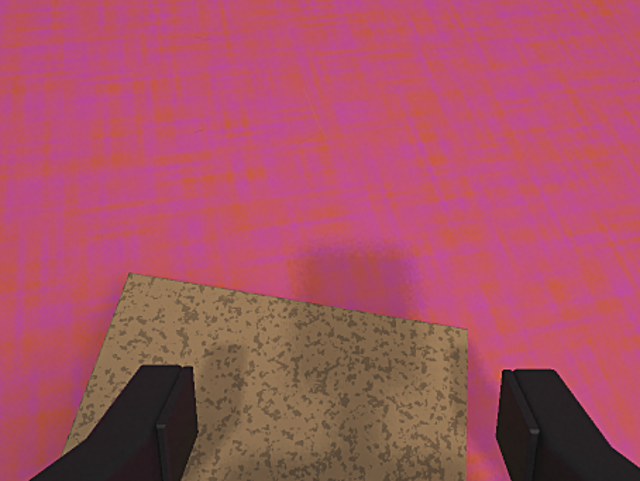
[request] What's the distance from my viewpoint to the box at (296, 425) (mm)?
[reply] Looks like 192 millimeters.
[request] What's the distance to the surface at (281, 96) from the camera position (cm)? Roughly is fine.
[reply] Its depth is about 29 centimeters.
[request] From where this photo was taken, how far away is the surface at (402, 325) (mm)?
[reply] The surface at (402, 325) sits about 213 millimeters away.
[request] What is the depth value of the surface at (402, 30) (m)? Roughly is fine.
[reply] Roughly 0.33 meters.
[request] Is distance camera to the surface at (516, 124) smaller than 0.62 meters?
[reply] Yes.
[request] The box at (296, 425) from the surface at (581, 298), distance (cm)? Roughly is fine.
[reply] Somewhere around 13 centimeters.
